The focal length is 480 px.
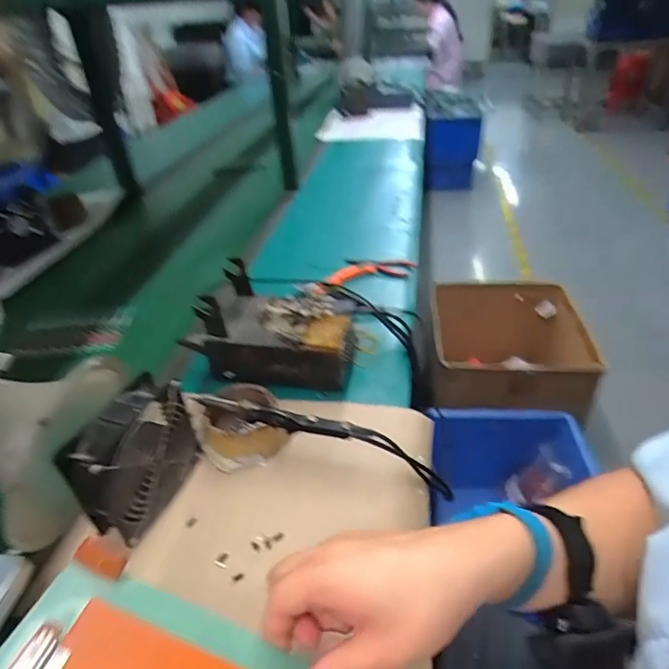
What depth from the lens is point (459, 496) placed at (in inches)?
48.56

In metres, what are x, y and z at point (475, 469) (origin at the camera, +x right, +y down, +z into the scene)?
(0.359, 0.345, 1.214)

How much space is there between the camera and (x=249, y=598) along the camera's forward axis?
0.402 m

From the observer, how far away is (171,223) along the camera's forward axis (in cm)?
137.8

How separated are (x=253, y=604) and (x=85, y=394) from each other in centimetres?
24.7

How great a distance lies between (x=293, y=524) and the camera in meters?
0.458

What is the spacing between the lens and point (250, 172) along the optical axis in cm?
133.7

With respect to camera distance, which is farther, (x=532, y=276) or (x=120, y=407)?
(x=532, y=276)

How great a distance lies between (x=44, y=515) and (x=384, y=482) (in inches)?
12.61

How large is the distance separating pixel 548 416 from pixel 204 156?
1.167m

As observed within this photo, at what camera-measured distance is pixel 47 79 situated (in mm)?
1079

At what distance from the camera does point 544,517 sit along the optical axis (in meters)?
0.345

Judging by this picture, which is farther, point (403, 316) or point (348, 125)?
point (348, 125)

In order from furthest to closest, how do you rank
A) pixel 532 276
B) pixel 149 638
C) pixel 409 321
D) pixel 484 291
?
pixel 532 276, pixel 484 291, pixel 409 321, pixel 149 638

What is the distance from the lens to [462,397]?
4.058ft

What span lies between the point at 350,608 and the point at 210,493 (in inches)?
9.86

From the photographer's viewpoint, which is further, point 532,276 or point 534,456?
point 532,276

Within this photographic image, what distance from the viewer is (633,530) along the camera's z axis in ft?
1.125

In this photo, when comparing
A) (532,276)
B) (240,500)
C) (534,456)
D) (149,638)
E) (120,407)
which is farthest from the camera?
(532,276)

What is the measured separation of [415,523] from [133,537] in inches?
10.47

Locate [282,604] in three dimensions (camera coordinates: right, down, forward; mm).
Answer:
(-33, 173, 307)

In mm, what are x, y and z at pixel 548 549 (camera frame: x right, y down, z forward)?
(147, 147, 326)

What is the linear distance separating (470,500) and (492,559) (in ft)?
3.254
